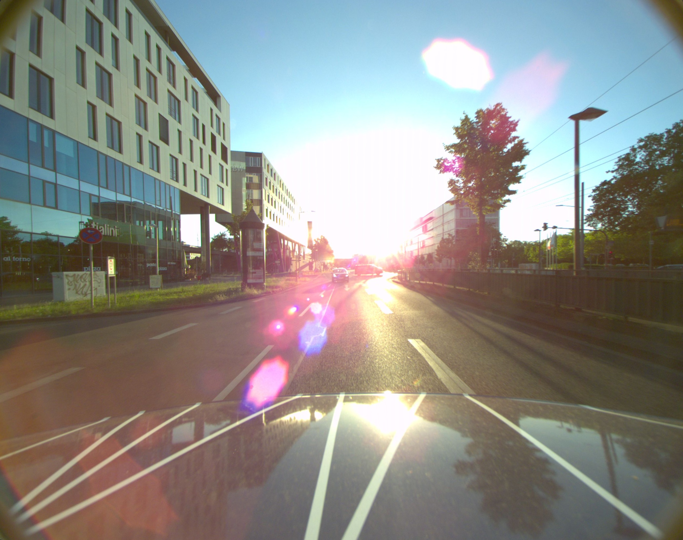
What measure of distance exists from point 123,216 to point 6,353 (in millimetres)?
20281

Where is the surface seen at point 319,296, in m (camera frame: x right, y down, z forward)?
(-1.38, 1.40, 14.33)

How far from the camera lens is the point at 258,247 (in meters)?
15.2

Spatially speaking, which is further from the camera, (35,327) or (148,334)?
(35,327)

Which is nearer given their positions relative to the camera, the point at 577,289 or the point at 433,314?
the point at 577,289

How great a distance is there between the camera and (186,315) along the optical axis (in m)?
9.02

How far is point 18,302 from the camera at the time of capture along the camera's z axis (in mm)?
12731

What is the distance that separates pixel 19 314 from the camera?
8.75 meters

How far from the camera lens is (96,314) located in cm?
827

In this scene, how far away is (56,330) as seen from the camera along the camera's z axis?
688 cm

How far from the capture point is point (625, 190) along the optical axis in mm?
30753

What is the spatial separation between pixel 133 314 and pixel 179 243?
2196 centimetres

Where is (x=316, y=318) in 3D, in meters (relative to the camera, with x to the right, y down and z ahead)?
(-0.91, 1.57, 8.21)

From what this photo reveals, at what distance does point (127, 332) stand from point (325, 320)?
5534 mm

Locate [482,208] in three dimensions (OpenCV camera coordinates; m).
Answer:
(5.83, -2.67, 10.02)

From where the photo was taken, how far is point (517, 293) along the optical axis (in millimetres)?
7236

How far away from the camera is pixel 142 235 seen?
22355mm

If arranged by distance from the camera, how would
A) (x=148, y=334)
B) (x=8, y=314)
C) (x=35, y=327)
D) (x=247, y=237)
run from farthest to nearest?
(x=247, y=237)
(x=8, y=314)
(x=35, y=327)
(x=148, y=334)

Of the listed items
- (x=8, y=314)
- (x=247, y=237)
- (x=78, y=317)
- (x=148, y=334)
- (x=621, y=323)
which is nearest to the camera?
(x=621, y=323)

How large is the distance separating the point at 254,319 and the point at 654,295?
9.17 metres

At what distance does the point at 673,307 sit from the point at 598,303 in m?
1.15

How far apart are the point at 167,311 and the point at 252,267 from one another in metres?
6.11

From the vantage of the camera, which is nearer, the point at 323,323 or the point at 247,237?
the point at 323,323
